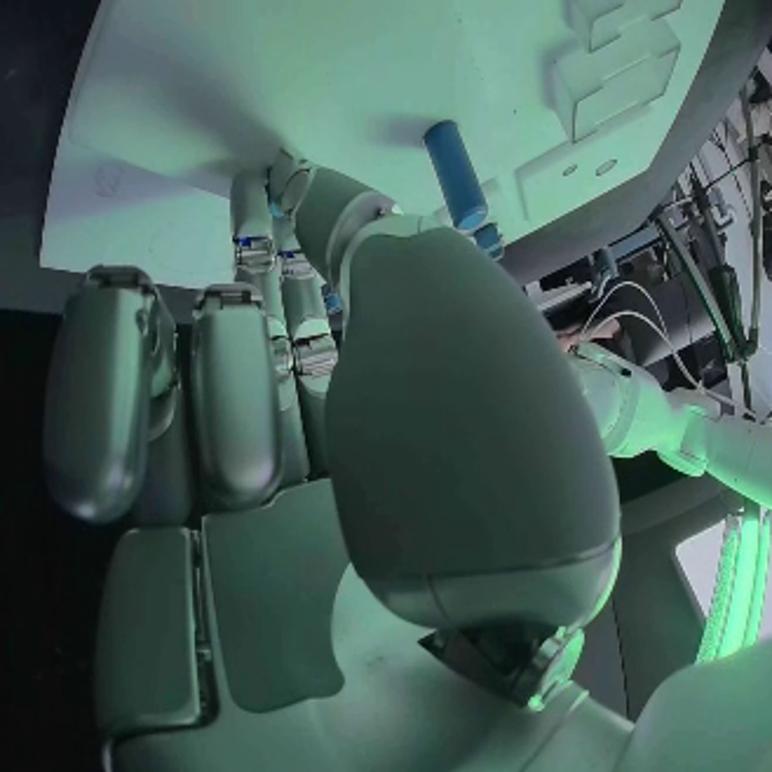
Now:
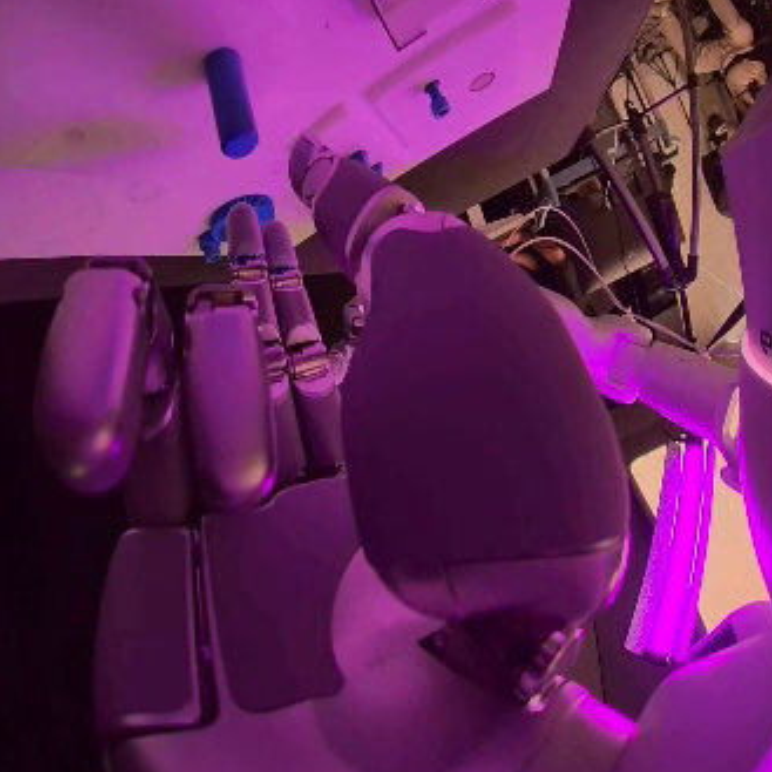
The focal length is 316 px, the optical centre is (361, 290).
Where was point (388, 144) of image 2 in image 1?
[516, 216]
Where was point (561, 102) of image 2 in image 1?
[649, 182]
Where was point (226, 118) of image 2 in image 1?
[455, 191]
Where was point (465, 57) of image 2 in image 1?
[601, 148]
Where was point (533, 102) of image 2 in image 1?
[630, 182]
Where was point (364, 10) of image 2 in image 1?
[548, 104]
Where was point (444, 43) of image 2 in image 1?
[590, 136]
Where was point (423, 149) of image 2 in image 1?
[538, 221]
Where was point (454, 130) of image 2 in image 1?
[566, 206]
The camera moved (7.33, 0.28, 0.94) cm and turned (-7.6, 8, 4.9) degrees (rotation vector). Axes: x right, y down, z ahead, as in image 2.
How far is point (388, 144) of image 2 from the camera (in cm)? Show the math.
In image 1: (516, 216)
Lens distortion: too large to triangulate
Estimated depth ≈ 26.9 cm
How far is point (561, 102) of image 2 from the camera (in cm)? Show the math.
In image 1: (649, 182)
Lens distortion: too large to triangulate
Estimated depth ≈ 33.1 cm
